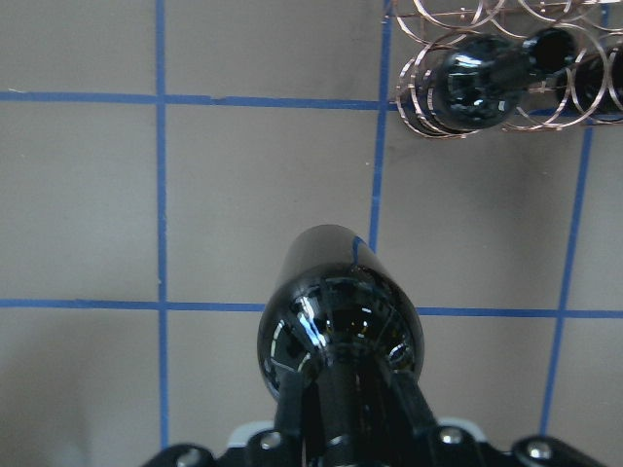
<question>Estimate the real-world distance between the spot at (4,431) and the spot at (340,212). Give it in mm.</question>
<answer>503 mm</answer>
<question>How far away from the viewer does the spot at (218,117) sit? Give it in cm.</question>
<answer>49.8 cm</answer>
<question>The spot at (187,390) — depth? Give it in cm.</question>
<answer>55.6 cm</answer>
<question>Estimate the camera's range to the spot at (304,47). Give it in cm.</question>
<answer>48.7 cm</answer>
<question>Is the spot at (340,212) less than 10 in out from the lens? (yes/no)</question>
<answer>No</answer>
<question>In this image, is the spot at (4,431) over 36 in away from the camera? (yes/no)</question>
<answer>No</answer>
